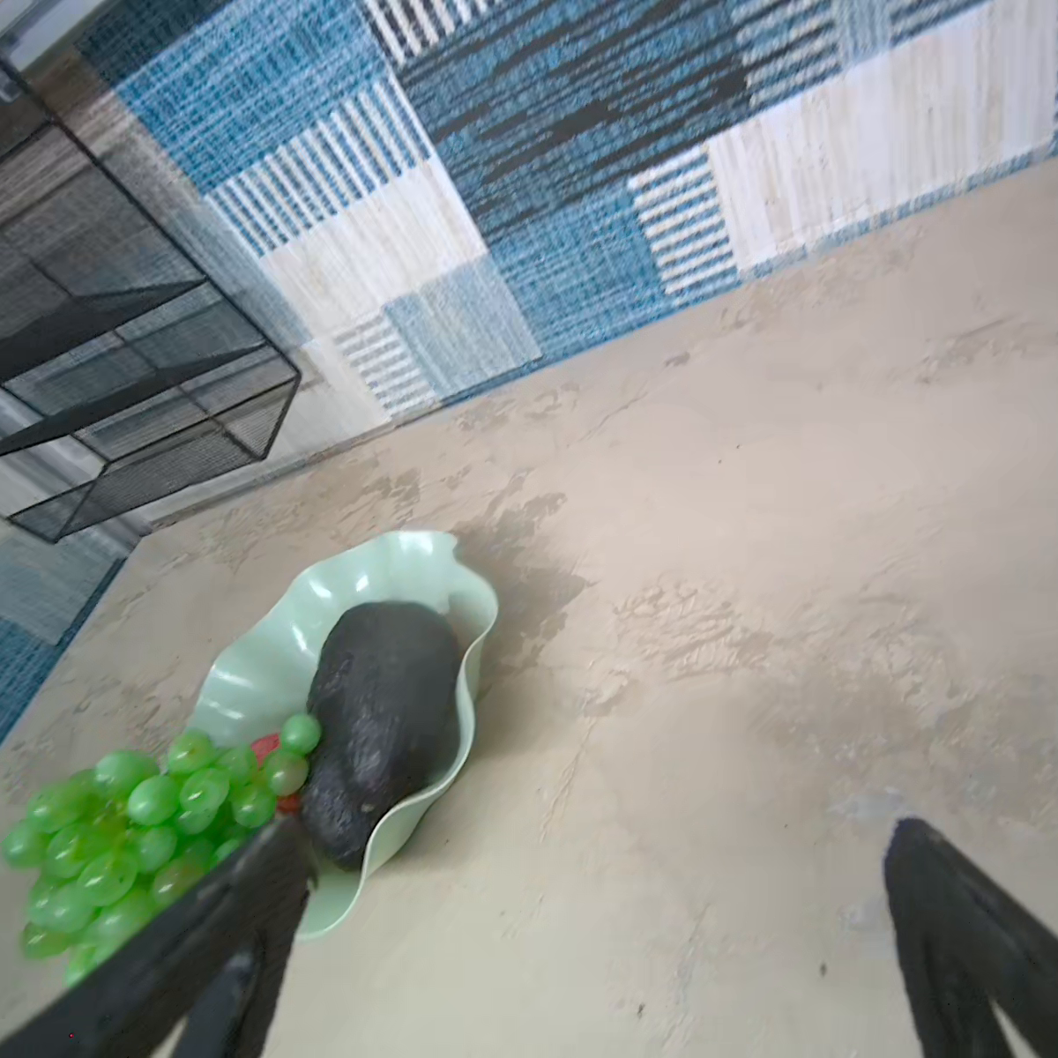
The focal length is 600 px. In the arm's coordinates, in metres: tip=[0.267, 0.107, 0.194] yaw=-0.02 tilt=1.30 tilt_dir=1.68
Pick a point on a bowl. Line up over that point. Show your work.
Bowl: at (402, 567)
Going straight down, the gripper lands at: (806, 1035)
Gap right in the image ≈ -0.201 m
Gap up in the image ≈ 0.243 m
Image right, in the arm's axes = (cos(yaw), sin(yaw)) = (cos(-0.02), sin(-0.02)) = (1.000, -0.020)
Image up, in the arm's axes = (-sin(yaw), cos(yaw)) = (0.020, 1.000)
Move = gap right × image right + gap up × image up = -0.201 × (1.000, -0.020) + 0.243 × (0.020, 1.000) = (-0.196, 0.247) m
Target = tip + move = (0.267, 0.107) + (-0.196, 0.247) = (0.071, 0.354) m
Length of the move = √((-0.196)² + 0.247²) = 0.315 m
Lined up already (within 0.02 m)? 0.315 ≥ 0.02, so no
